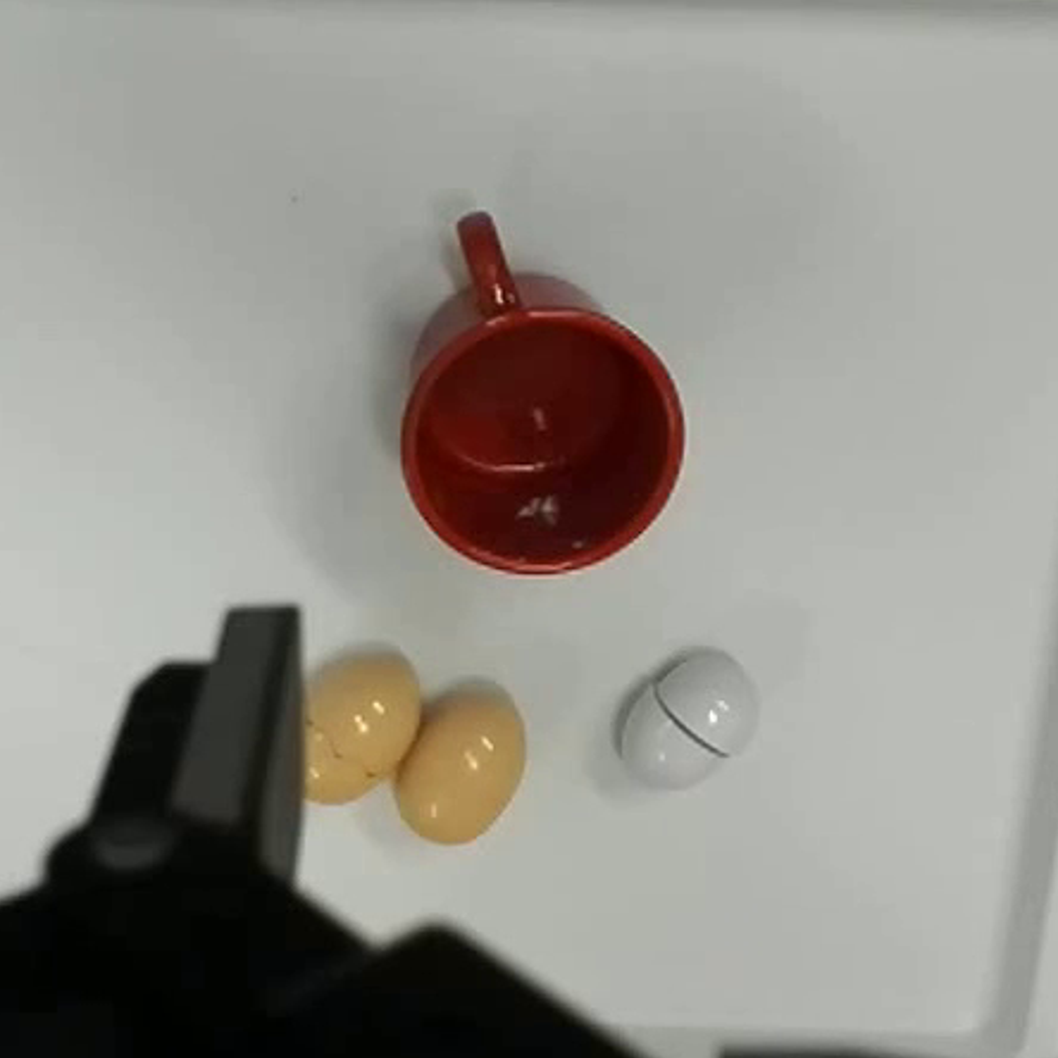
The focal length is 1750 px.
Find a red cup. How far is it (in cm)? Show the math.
Location: (539, 442)
Endpoints: (420, 342), (647, 524)
Apparent size = √((647 - 420)² + (524 - 342)²) = 291 px
True size ≈ 9.8 cm
Depth = focal length · true size / apparent size = 1750 · 9.8 / 291 = 58.9 cm
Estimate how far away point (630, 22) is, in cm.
60.0
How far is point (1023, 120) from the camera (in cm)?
61.0
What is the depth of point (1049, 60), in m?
0.604
